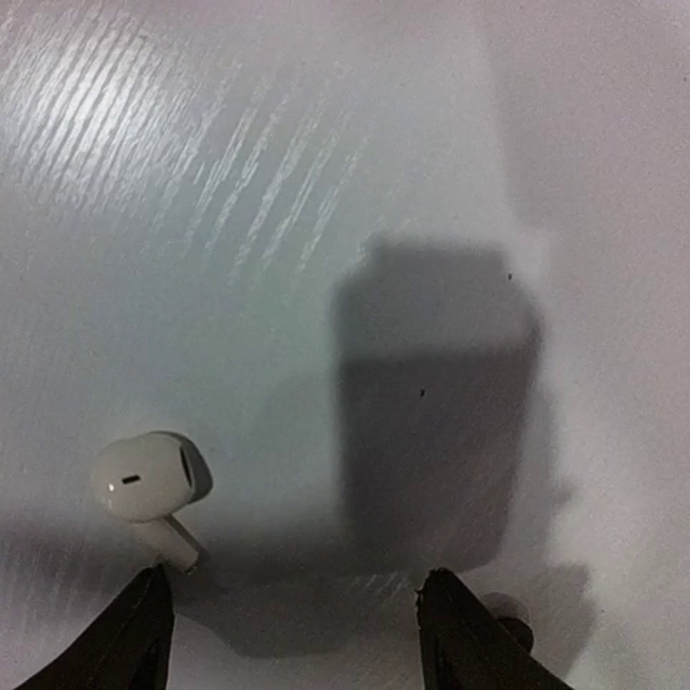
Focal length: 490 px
Query: Give the two-axis move, ignoring depth, that centers the gripper on the white earbud located at 143,482. Measure in millimetres.
Result: 28 left, then 30 up
